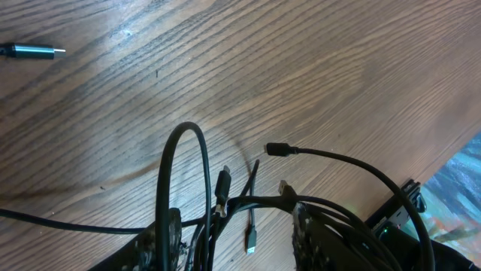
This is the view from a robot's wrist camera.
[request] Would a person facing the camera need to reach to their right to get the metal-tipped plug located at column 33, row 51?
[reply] Yes
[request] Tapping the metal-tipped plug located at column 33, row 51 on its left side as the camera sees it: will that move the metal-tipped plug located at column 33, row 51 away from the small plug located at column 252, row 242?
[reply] No
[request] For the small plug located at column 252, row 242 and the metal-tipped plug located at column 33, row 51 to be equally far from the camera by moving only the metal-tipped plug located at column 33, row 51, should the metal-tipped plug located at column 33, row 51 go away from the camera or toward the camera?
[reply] Away from the camera
